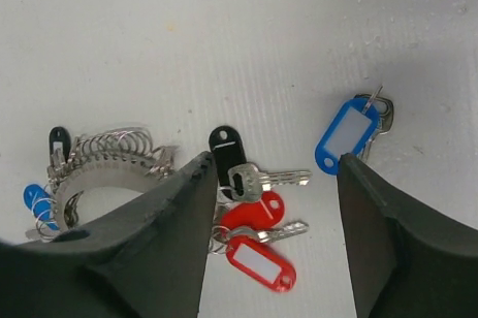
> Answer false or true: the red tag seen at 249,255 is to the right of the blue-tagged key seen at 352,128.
false
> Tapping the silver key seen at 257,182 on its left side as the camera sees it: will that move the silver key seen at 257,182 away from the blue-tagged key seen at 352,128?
no
